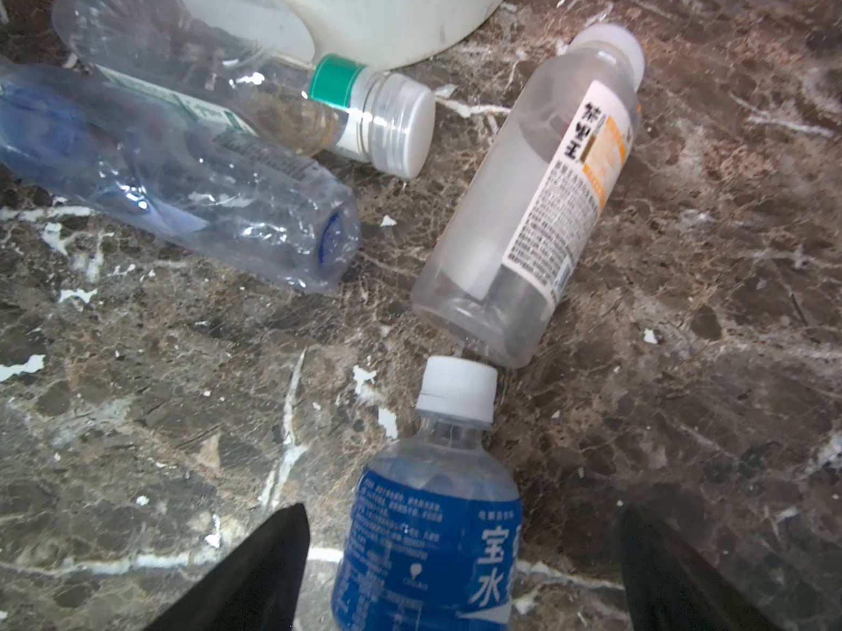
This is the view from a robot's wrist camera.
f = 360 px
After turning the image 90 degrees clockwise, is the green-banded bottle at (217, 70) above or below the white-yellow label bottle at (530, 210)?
above

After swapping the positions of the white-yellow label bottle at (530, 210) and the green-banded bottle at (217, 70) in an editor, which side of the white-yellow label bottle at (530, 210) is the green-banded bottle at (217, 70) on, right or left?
right

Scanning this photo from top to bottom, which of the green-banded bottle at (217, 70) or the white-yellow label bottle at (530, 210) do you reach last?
the white-yellow label bottle

